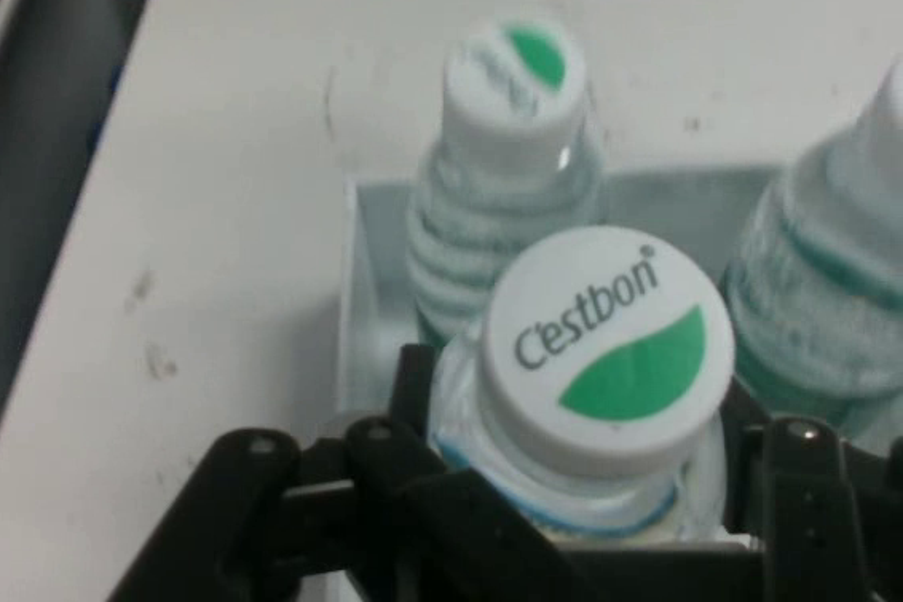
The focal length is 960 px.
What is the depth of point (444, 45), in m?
0.453
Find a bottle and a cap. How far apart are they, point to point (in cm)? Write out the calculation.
Bottle: at (511, 171), depth ≈ 25.0 cm
Cap: at (514, 91), depth ≈ 23.2 cm
Gap across the image ≈ 1.8 cm
Depth gap = 25.0 − 23.2 = 1.8 cm
Distance = √(gap across the image² + depth gap²) = √(1.8² + 1.8²) = 2.5 cm
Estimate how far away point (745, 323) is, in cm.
28.8
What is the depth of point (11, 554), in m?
0.360
